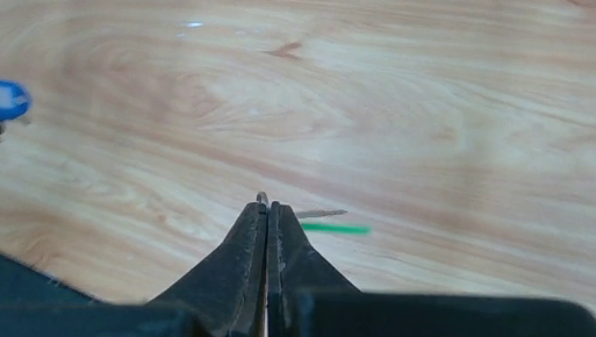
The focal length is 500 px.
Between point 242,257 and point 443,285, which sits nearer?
point 242,257

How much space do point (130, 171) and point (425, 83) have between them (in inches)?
8.40

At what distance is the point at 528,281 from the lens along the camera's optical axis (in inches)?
10.25

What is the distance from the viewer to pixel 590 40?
0.827 ft

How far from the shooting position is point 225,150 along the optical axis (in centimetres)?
32.8

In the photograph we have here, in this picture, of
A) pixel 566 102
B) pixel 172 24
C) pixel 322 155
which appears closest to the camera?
pixel 566 102

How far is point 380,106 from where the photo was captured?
290mm

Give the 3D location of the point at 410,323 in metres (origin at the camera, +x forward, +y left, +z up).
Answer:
(0.034, -0.007, -0.010)

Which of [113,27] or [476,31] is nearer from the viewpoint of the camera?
[476,31]

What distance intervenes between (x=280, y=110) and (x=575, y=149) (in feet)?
0.532

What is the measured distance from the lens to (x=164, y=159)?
13.64 inches

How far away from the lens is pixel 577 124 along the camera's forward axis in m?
0.254

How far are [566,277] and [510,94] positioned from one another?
0.312ft

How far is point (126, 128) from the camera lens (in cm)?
36.0

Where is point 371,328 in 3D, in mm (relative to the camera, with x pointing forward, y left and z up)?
(34, -5, -11)

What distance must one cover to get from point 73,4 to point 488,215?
0.341 meters

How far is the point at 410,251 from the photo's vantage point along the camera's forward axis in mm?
282

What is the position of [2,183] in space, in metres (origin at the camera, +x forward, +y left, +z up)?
(0.409, 0.252, -0.012)

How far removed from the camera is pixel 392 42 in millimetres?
289

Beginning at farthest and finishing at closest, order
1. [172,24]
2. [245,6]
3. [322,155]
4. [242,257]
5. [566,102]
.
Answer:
1. [172,24]
2. [245,6]
3. [322,155]
4. [566,102]
5. [242,257]

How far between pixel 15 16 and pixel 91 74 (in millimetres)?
107

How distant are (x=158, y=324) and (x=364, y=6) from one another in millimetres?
287

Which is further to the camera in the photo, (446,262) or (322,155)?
(322,155)
